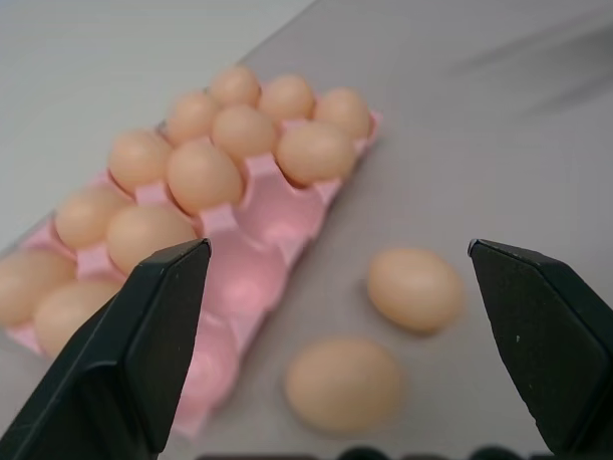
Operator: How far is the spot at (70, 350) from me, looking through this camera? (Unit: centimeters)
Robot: The camera is separated from the spot at (70, 350) by 6.1 centimeters.
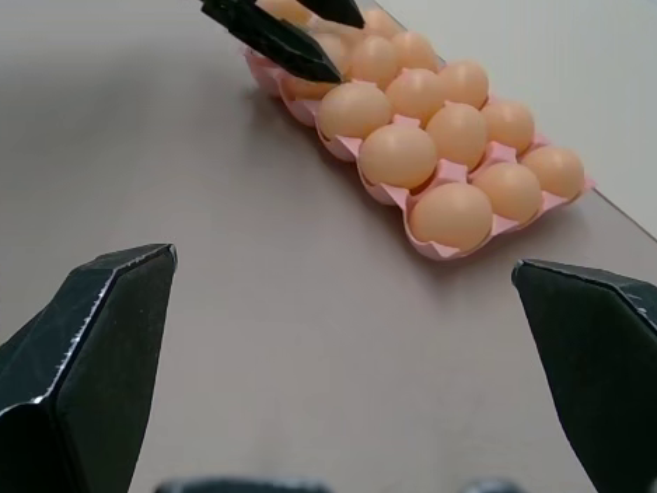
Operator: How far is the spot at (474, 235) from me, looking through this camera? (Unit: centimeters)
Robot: The camera is separated from the spot at (474, 235) by 28.9 centimeters.
